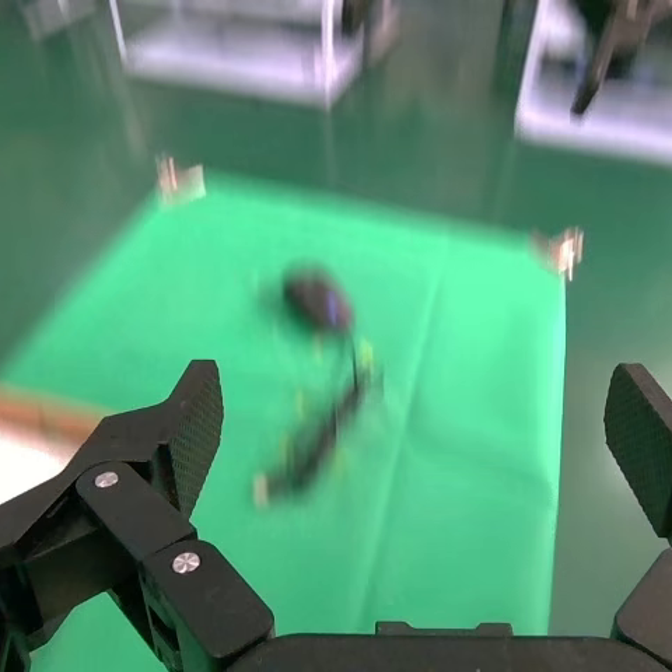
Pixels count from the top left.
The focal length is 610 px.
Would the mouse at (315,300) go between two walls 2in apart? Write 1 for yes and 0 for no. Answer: 0
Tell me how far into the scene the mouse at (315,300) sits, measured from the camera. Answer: ~620mm.
